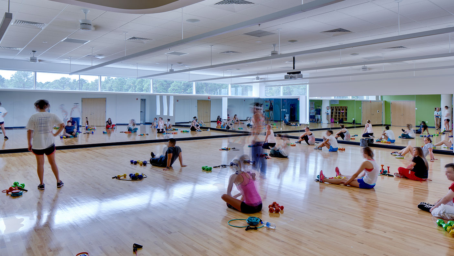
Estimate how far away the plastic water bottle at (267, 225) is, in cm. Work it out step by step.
Endpoints: (261, 222), (276, 226)
Actual span: about 19.1 cm
Apparent span = sqrt((276 - 261)^2 + (226 - 222)^2) = 16 px
Focal length: about 320 px
Distance from the camera = focal length * actual span / apparent span = 320 * 19.1 / 16 = 382.0 cm
